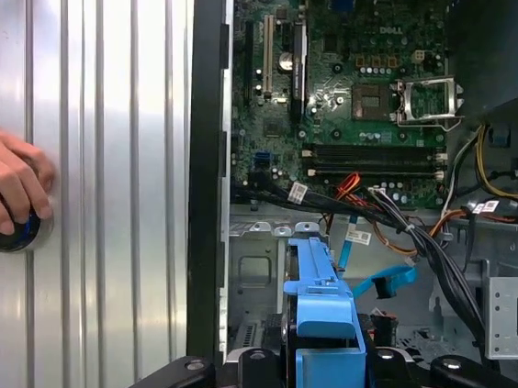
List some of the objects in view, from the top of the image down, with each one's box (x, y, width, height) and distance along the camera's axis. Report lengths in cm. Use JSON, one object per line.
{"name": "black cable bundle", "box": [233, 173, 266, 198], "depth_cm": 30.8}
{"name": "yellow cable", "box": [373, 210, 92, 46], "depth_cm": 38.9}

